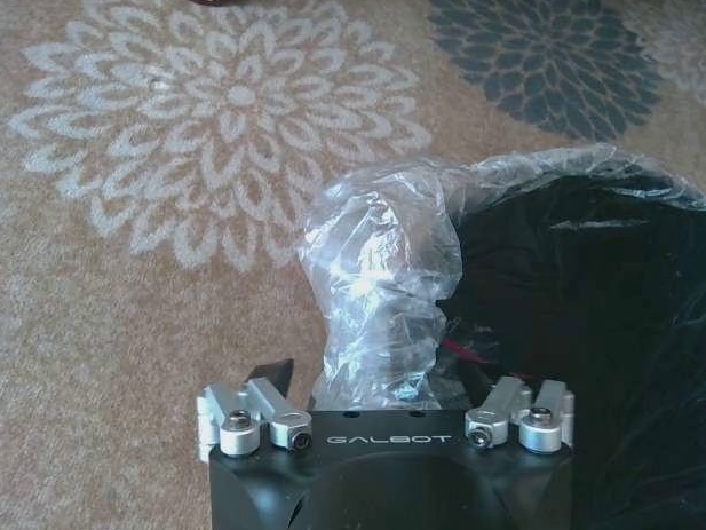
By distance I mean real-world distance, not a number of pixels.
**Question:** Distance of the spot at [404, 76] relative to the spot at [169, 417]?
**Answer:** roughly 48.4cm

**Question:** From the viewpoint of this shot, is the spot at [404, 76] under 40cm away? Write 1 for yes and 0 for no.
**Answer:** 0

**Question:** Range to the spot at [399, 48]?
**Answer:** roughly 60.9cm

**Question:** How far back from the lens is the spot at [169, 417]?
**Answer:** roughly 36.4cm

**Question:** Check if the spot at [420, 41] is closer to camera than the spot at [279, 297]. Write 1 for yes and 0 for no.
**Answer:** 0

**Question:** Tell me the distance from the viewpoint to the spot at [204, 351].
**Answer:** roughly 39.1cm

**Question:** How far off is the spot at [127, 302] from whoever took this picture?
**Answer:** roughly 39.5cm

